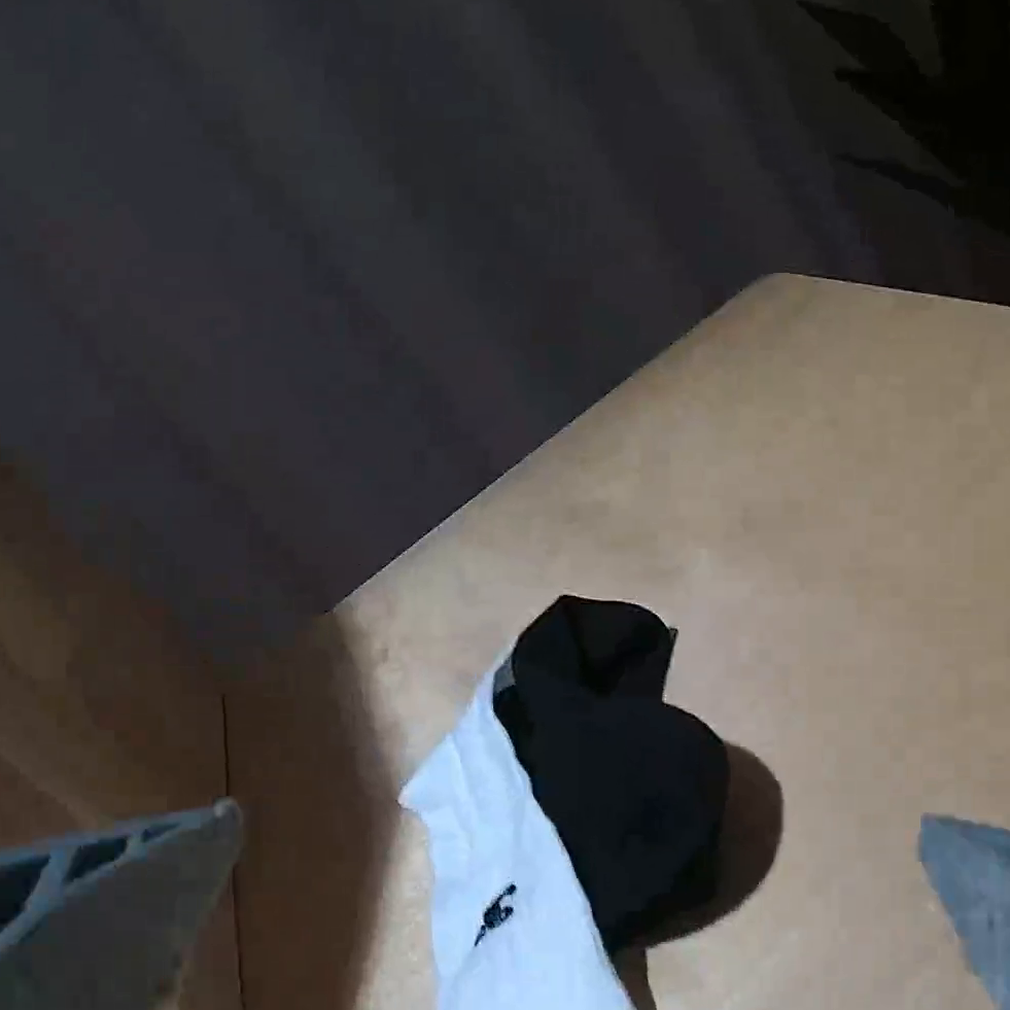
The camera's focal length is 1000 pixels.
Would the black sock near <617, 782> be too wide for fingers opened to 0.09 meters?
Options: No | Yes
Answer: No
To place the white sock near <528, 966> at the black sock near <617, 782>, would a person move it down or up in the picture?
Options: up | down
Answer: up
